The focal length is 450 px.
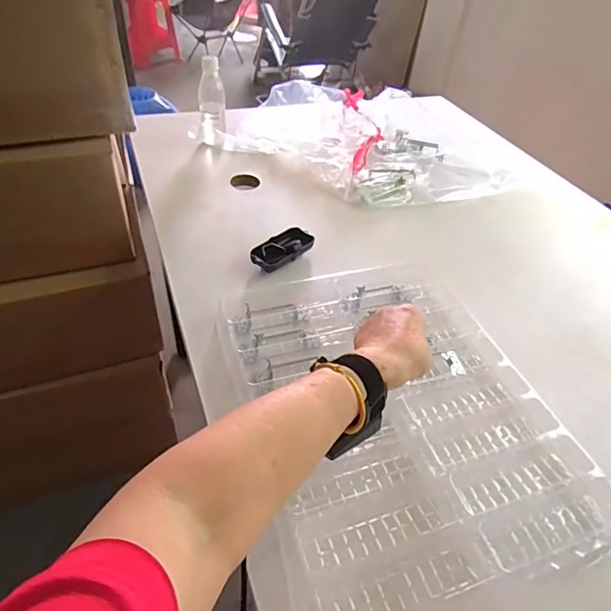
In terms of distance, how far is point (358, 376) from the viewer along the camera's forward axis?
1.304 ft

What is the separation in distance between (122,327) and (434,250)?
1.988ft

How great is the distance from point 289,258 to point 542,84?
159.7 cm

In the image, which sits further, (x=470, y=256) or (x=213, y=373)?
(x=470, y=256)

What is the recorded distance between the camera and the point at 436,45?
2324mm

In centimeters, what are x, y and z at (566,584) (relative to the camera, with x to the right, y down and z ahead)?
(23.9, 25.5, 41.5)

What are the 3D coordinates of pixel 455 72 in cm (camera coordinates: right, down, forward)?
(70.0, -108.7, 212.7)

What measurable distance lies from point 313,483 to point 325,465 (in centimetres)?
2.3

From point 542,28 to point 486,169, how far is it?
110.1 cm

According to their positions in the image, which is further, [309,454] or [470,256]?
[470,256]

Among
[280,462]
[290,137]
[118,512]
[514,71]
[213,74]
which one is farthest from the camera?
[514,71]

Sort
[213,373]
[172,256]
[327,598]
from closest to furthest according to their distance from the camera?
[327,598]
[213,373]
[172,256]

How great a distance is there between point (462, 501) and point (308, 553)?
6.69 inches

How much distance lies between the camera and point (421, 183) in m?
0.927

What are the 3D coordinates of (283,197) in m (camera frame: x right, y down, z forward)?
(-0.043, -0.209, 0.880)

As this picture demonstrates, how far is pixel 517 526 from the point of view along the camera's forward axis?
46.1cm

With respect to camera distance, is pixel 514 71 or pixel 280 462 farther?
pixel 514 71

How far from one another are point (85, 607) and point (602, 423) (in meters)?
0.597

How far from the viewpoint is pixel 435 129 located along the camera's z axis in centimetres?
106.7

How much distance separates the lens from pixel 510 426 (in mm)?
538

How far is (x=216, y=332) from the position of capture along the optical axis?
619 mm

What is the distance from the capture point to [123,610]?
0.677 feet

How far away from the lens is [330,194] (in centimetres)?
88.8
